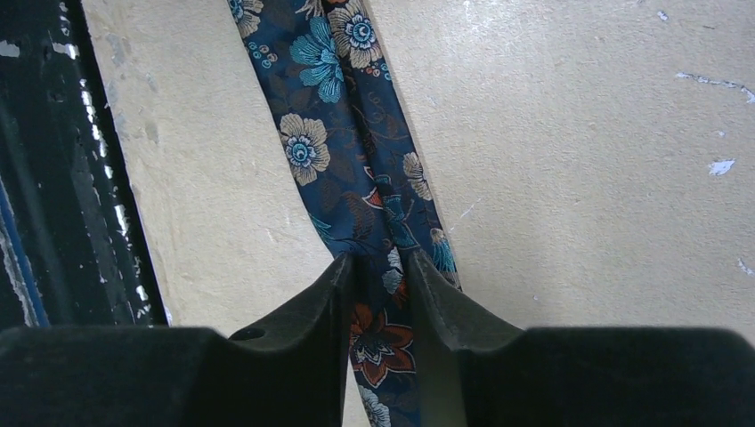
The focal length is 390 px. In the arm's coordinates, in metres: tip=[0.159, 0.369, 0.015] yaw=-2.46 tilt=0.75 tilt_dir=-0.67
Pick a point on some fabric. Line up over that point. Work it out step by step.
Fabric: pixel (310, 40)
Going straight down, the gripper lands at: (380, 259)
Offset right in the picture: about -0.023 m
Offset up in the picture: about 0.079 m
Picture right, in the arm's axes = (cos(yaw), sin(yaw)) = (cos(-2.46), sin(-2.46)) = (-0.777, -0.630)
Picture up, in the arm's axes = (-sin(yaw), cos(yaw)) = (0.630, -0.777)
Move = offset right * picture right + offset up * picture up = -0.023 * (-0.777, -0.630) + 0.079 * (0.630, -0.777) = (0.068, -0.047) m
Goal = tip + move = (0.159, 0.369) + (0.068, -0.047) = (0.227, 0.322) m
Distance to move = sqrt(0.068^2 + (-0.047)^2) = 0.083 m
Lined up to begin with (within 0.02 m)? 0.083 >= 0.02, so no
